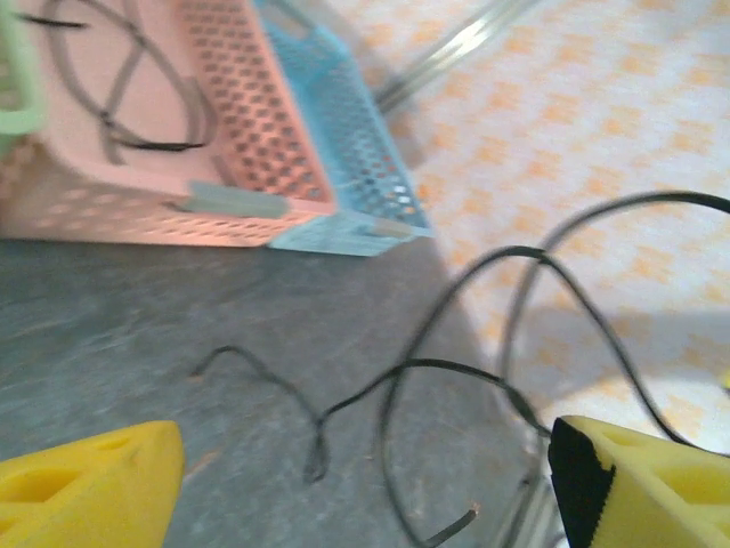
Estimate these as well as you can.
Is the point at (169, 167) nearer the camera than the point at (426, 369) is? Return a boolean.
True

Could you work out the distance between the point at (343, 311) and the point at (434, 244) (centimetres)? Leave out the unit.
42

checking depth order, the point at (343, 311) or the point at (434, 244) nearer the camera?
point at (343, 311)

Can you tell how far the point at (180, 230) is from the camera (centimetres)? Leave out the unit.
29

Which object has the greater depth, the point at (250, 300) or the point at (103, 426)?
point at (250, 300)

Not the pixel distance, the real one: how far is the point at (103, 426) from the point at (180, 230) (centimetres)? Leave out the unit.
12

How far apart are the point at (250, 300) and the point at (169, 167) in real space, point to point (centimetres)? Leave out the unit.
12

